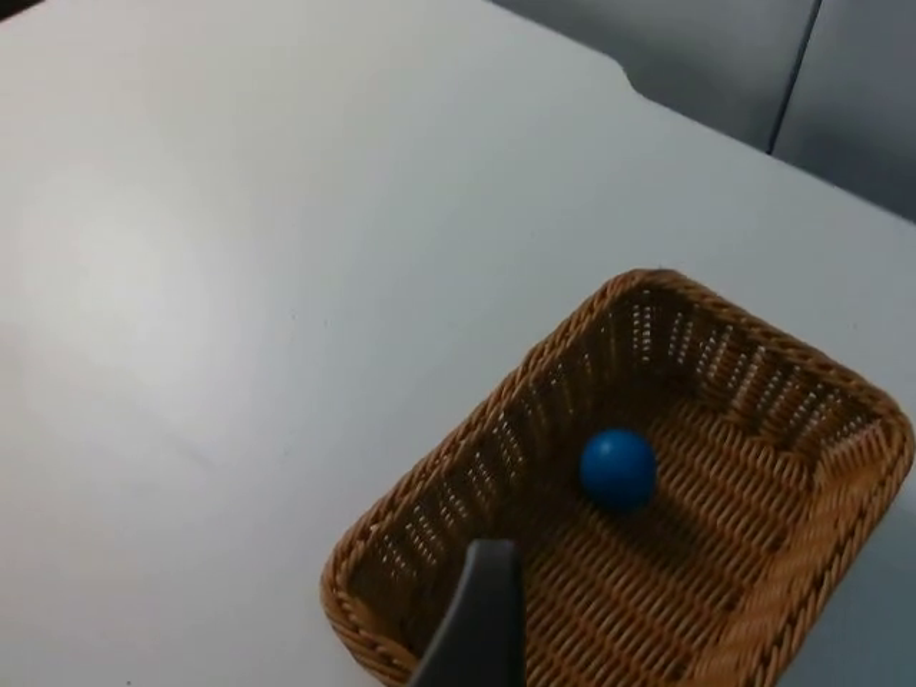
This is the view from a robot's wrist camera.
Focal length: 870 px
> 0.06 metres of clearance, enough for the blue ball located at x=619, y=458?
Yep.
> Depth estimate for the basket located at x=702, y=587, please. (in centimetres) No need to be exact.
48 centimetres.
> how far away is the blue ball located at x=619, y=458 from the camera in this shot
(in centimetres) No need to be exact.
48 centimetres.
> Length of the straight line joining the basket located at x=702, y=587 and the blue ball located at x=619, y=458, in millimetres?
83 millimetres.
